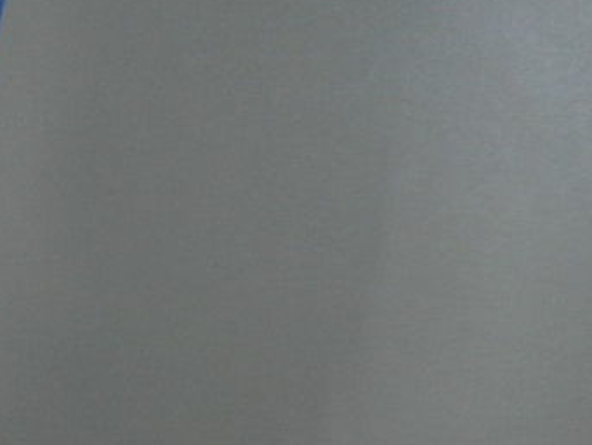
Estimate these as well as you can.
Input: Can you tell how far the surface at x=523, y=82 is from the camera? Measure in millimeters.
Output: 358
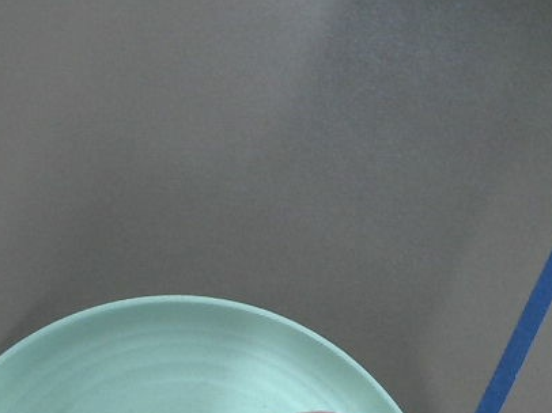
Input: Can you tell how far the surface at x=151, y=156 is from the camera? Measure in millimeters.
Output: 290
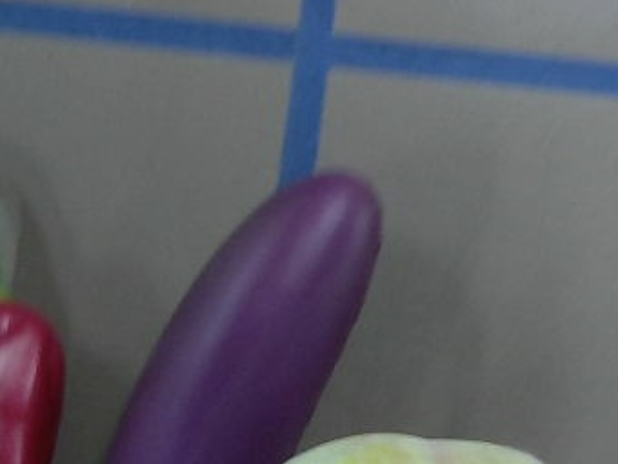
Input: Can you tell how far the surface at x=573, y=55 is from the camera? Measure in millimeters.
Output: 240
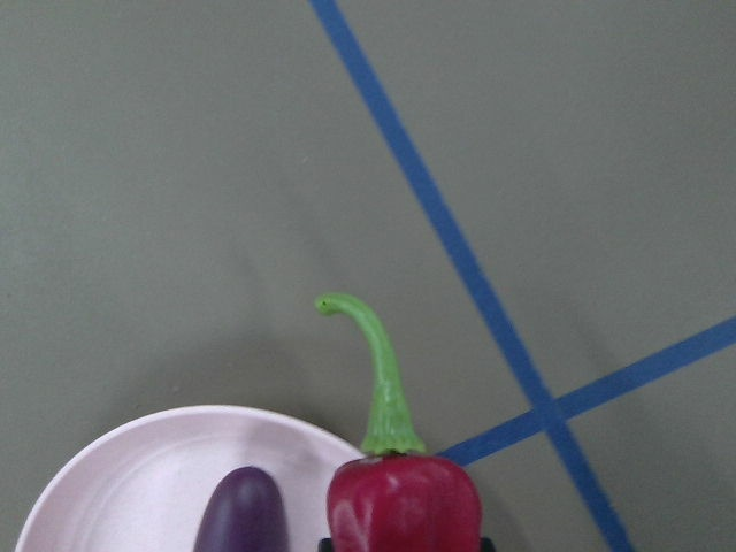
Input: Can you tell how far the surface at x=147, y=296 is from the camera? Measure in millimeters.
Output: 244
